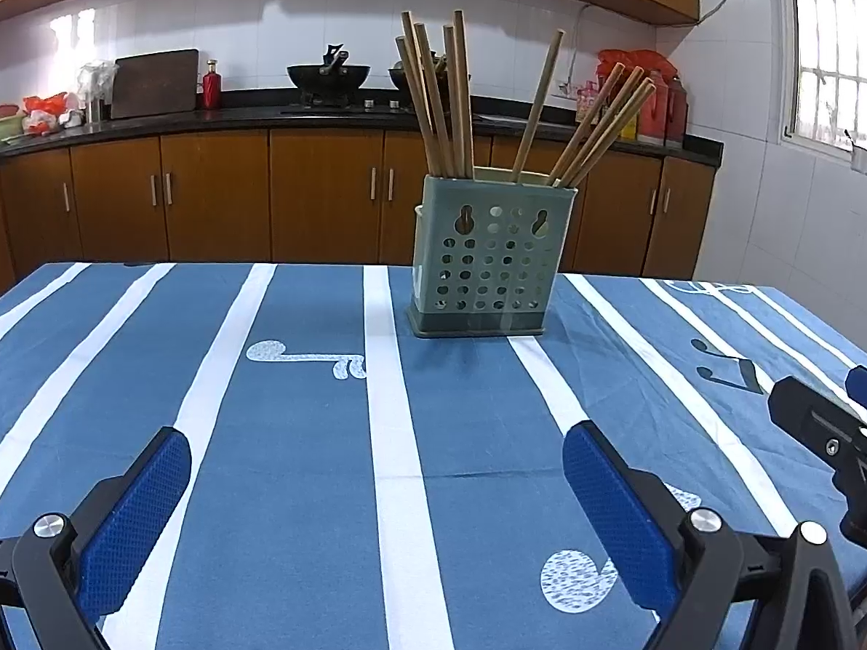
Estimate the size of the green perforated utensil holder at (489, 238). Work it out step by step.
True size ~ 15.5 cm
Edges: (485, 335), (498, 168)
Size in the image = sqrt((498 - 485)**2 + (335 - 168)**2) = 168 px
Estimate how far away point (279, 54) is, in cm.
173.3
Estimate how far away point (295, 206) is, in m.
1.478
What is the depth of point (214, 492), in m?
0.224
